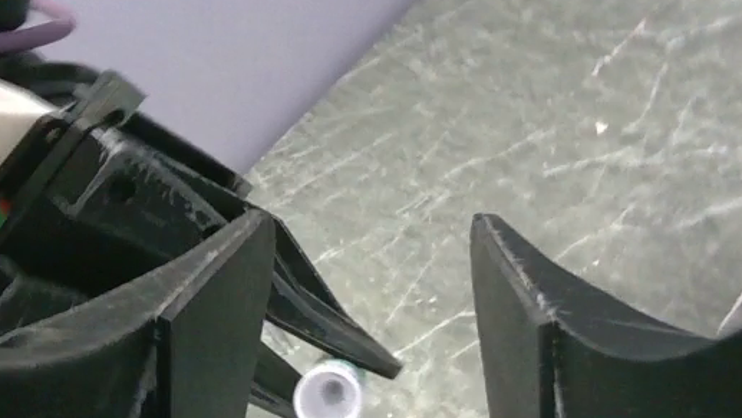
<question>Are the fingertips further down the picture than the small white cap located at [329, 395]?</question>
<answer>no</answer>
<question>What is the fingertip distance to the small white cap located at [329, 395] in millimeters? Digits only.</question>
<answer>68</answer>
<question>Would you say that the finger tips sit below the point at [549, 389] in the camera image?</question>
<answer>no</answer>
